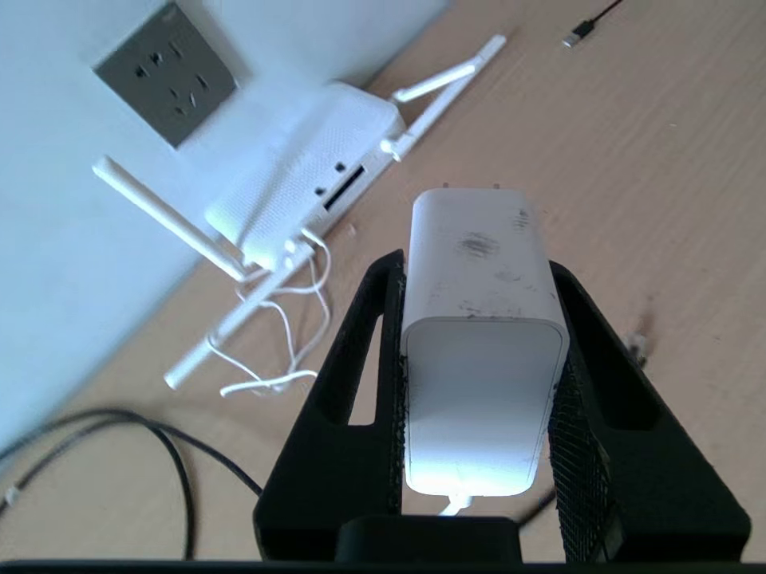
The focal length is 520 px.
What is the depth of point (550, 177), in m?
0.42
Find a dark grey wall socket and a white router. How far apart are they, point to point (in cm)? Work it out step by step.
Dark grey wall socket: at (167, 72), depth ≈ 42.7 cm
White router: at (304, 171), depth ≈ 48.6 cm
Offset across the image ≈ 12.2 cm
Depth offset = 48.6 - 42.7 = 5.9 cm
Distance = sqrt(offset across the image^2 + depth offset^2) = sqrt(12.2^2 + 5.9^2) = 13.6 cm
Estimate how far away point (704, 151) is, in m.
0.38
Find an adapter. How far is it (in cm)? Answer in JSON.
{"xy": [476, 319], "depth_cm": 8.4}
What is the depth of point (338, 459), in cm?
7.3
